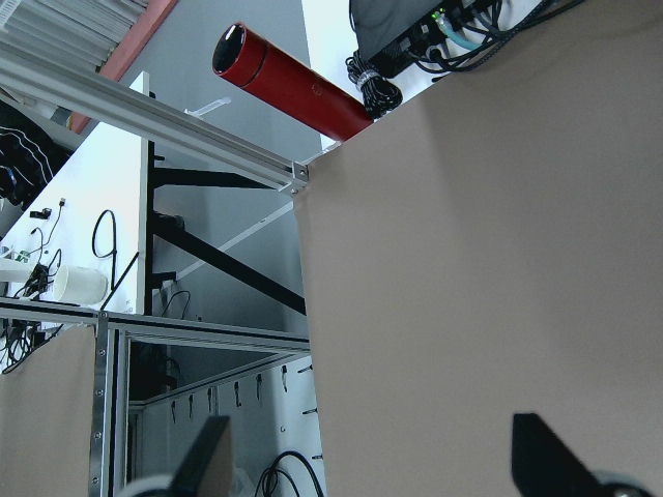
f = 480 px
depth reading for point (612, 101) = 16.6 inches.
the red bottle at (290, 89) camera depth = 24.1 inches.
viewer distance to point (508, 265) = 18.1 inches.
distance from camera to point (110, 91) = 20.1 inches.
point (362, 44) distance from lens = 26.0 inches.
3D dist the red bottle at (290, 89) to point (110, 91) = 8.3 inches.
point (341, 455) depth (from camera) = 22.5 inches.
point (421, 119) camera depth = 22.5 inches.
